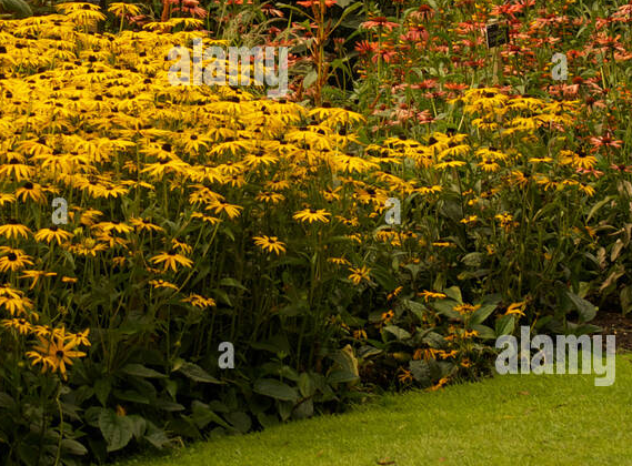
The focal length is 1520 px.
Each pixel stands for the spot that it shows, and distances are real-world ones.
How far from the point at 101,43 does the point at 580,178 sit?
5.74 ft

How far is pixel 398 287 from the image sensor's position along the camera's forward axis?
493cm

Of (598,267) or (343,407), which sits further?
(598,267)

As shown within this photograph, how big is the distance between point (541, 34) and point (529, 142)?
128cm

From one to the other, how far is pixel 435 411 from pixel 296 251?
0.62 metres

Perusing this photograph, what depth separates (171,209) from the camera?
4424 mm

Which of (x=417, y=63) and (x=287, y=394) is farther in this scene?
(x=417, y=63)

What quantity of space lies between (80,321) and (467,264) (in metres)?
1.38

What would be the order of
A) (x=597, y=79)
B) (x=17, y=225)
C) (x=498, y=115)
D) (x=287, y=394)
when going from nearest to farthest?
(x=17, y=225)
(x=287, y=394)
(x=498, y=115)
(x=597, y=79)

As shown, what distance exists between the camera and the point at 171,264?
397 cm

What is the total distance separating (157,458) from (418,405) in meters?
0.87

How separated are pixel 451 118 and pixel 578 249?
26.3 inches

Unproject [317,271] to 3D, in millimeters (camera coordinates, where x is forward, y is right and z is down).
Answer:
(4462, 3, 111)

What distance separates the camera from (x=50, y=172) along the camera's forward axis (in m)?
3.88

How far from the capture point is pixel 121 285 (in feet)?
14.7

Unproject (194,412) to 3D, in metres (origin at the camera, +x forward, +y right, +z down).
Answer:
(4.29, -0.34, 0.50)

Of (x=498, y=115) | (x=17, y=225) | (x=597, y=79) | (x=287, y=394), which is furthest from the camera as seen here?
(x=597, y=79)

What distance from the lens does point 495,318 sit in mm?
5042

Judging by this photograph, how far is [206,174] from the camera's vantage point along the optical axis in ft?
13.5

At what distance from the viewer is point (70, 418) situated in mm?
4138

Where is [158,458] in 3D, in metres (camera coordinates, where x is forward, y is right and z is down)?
(4.11, -0.42, 0.60)

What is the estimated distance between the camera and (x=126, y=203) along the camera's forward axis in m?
4.07

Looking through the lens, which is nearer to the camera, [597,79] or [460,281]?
[460,281]
